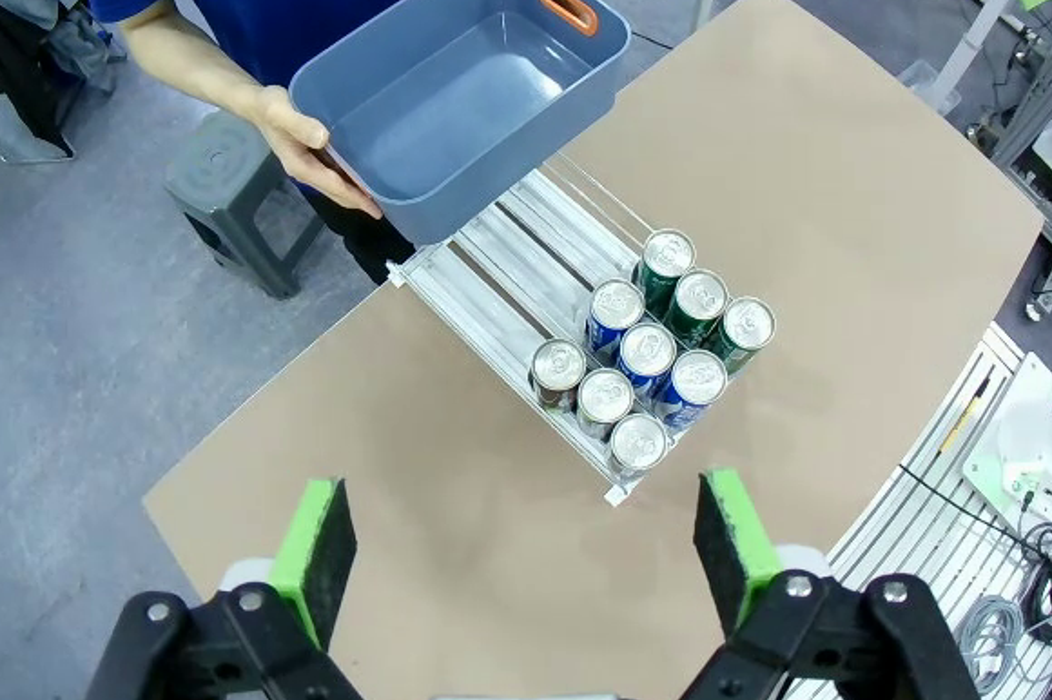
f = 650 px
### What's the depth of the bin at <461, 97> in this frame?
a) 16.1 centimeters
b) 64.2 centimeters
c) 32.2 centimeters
b)

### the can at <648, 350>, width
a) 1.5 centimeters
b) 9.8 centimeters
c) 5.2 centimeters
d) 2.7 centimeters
c)

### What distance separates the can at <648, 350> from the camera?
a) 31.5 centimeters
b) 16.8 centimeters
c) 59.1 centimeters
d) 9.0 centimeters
c)

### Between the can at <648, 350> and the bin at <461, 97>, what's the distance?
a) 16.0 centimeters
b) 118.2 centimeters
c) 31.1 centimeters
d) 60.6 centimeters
c)

